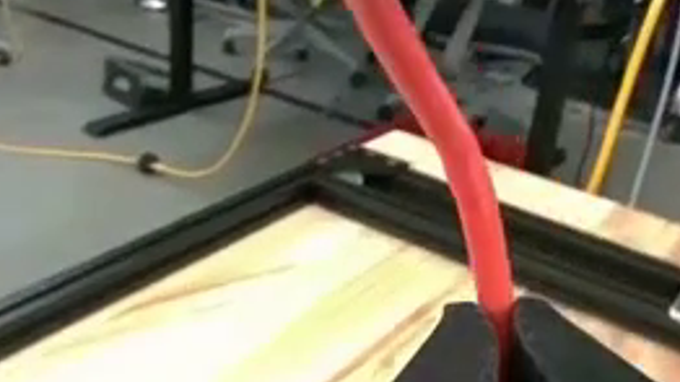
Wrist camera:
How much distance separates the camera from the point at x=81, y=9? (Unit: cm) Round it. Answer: 425
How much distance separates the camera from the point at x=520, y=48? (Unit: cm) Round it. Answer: 287
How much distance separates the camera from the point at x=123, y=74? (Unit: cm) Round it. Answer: 324
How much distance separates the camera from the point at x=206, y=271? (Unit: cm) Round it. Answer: 56
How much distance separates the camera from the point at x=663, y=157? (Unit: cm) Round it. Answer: 301
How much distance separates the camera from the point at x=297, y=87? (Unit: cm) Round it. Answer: 348
